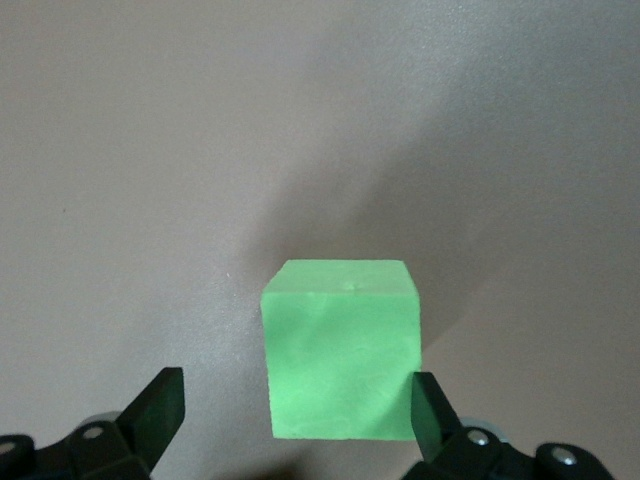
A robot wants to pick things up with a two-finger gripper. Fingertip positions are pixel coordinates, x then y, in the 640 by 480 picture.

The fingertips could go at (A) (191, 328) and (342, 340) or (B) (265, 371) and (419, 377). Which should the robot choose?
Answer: B

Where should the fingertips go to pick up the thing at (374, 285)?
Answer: [[258, 336], [434, 336]]

